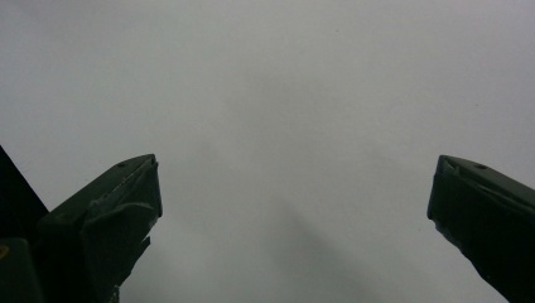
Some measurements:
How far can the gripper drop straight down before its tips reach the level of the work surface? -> The drop is 0.048 meters.
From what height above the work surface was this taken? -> The camera is at 0.150 meters.
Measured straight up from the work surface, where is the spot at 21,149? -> Its height is 0.000 meters.
